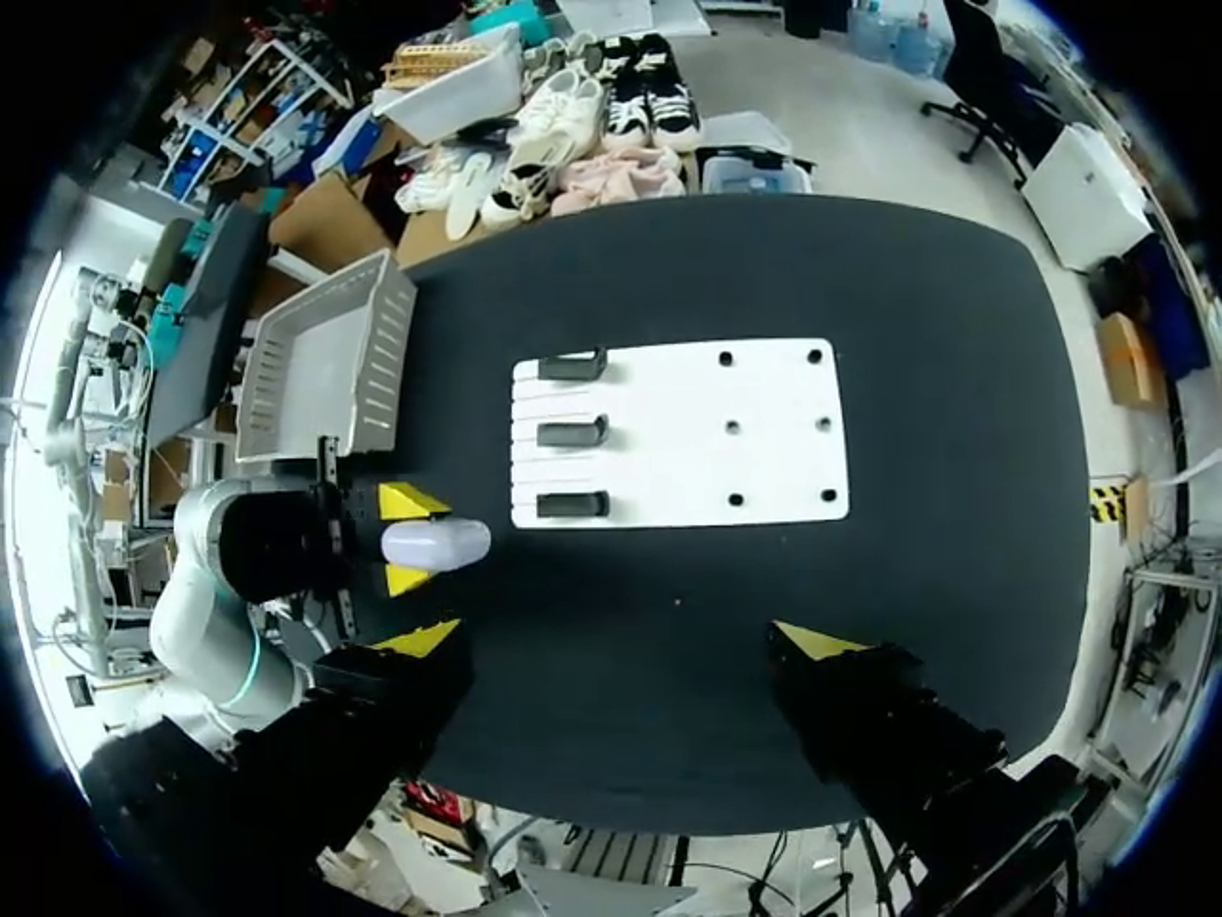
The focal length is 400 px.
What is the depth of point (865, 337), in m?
0.310
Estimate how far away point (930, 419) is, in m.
0.291
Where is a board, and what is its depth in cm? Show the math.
Location: (766, 449)
Edges: (673, 344), (680, 525)
Apparent span = √((680 - 673)² + (525 - 344)²) = 181 px
Physical span ≈ 15.9 cm
Depth = focal length × physical span / apparent span = 400 × 15.9 / 181 = 35.1 cm
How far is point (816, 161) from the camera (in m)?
1.039
